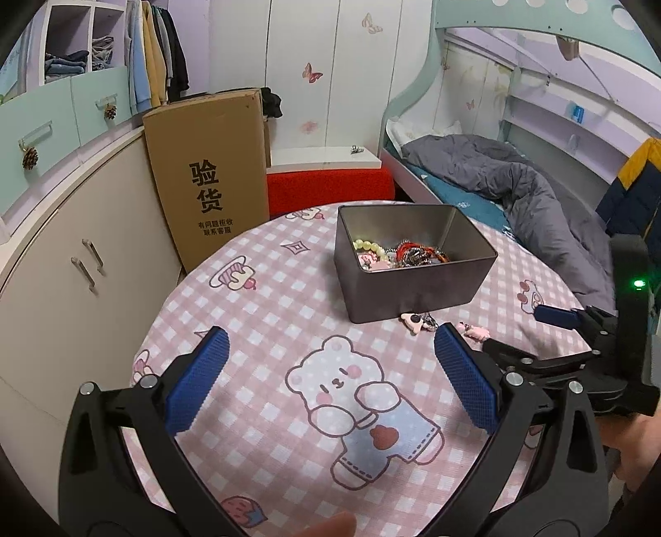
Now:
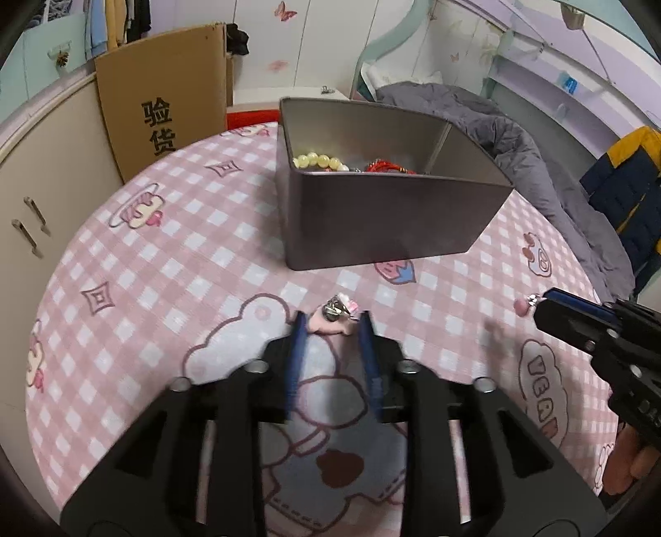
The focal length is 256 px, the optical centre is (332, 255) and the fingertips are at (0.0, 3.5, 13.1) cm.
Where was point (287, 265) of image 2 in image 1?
[350, 319]
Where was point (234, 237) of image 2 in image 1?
[312, 299]
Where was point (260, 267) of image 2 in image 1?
[332, 319]
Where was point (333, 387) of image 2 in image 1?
[380, 387]
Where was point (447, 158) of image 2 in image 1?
[454, 235]
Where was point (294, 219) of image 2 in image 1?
[357, 296]
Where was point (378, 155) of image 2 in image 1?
[405, 236]
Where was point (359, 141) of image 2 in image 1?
[391, 227]
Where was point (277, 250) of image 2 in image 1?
[342, 308]
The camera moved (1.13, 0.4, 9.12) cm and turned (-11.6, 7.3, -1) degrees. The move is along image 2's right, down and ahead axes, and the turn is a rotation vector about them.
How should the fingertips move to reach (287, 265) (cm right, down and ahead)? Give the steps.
Match in image 1: (350, 319)
Lens distortion: small
Corrected for the turn = (350, 319) rotated by (11.6, -7.3, 1) degrees = (317, 266)
Disparity in x = 317 - 287 = 30 px
Pixels from centre = 317 - 332 = -15 px
Depth = (focal length * move right - pixels from centre * move ahead) / disparity = (256 * 1.13 - (-15) * 9.12) / 30 = (289.28 - (-136.8)) / 30 = 426.08 / 30 = 14.2 cm
Right of the camera = (x - centre x) * depth / focal length = (287 - 332) * 14.2 / 256 = -2.5 cm
Down from the camera = (y - centre y) * depth / focal length = (265 - 255) * 14.2 / 256 = 0.6 cm
Offset = (right, down, depth) - fingertips = (-2.5, 0.6, 14.2) - (0.0, 3.5, 13.1) = (-2.5, -2.9, 1.1) cm
Between the fingers? no
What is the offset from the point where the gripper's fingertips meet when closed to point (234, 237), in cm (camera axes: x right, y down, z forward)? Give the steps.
Match in image 1: (312, 299)
Lens distortion: too large to triangulate
Estimated depth ~ 15.4 cm
Right of the camera ~ -6.3 cm
Down from the camera ~ -1.1 cm
Offset = (right, down, depth) - fingertips = (-6.3, -1.1, 15.4) - (0.0, 3.5, 13.1) = (-6.3, -4.6, 2.3) cm
Between the fingers? no
